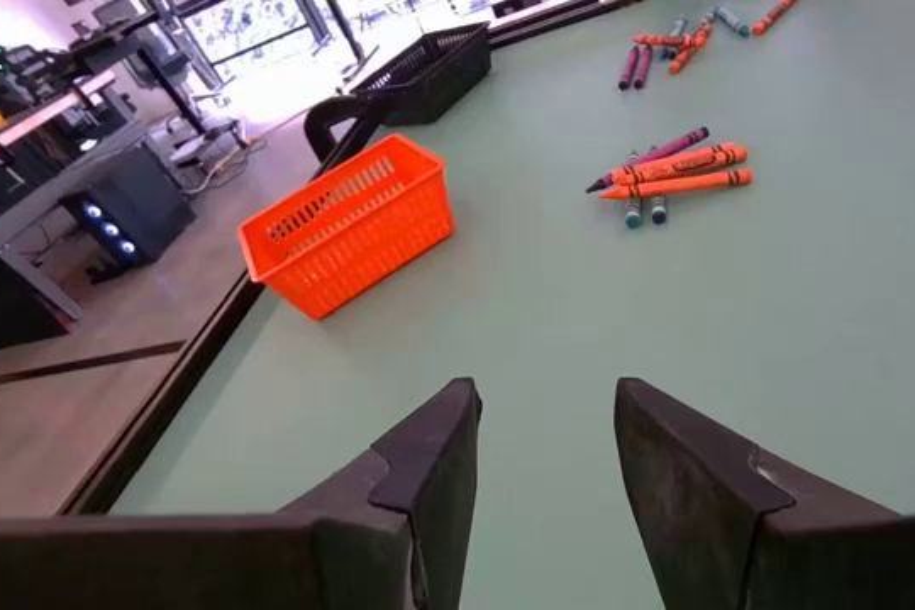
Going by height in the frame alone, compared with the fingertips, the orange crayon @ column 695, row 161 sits higher.
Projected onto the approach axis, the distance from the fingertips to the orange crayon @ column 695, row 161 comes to 27 cm.
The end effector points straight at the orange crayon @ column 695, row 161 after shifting 12 cm right and 2 cm up.
